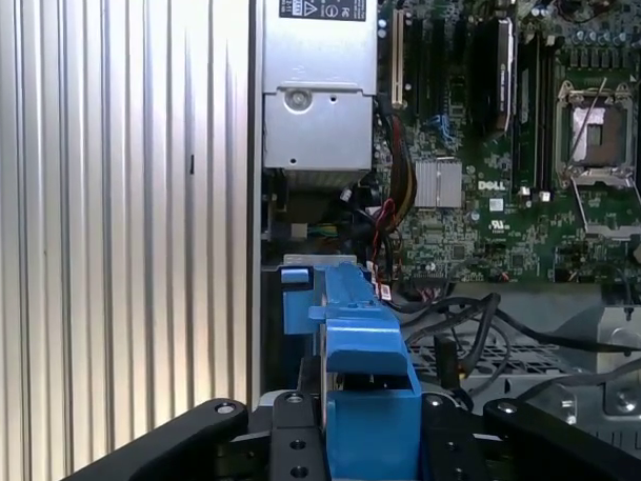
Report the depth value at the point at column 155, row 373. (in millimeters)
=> It's 397 millimeters away.
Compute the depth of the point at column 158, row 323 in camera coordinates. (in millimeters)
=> Roughly 397 millimeters from the viewpoint.
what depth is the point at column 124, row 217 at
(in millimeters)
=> It's 392 millimeters away.
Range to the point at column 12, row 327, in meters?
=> Somewhere near 0.385 meters.
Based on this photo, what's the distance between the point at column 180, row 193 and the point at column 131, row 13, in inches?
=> Close to 7.0 inches.
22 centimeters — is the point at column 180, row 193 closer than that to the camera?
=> no
